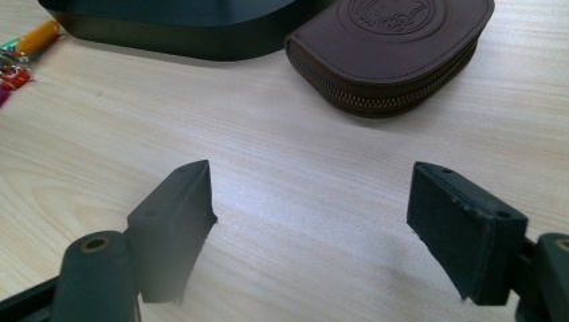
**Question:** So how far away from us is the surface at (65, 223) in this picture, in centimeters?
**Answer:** 16.8 cm

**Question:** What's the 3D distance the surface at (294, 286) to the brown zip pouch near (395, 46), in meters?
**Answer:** 0.130 m

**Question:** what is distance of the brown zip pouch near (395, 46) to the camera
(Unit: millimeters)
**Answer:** 152 mm

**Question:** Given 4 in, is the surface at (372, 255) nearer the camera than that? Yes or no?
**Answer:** no

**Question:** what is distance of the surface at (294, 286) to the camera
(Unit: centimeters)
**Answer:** 12.9 cm

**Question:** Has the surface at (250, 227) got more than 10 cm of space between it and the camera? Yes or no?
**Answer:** yes

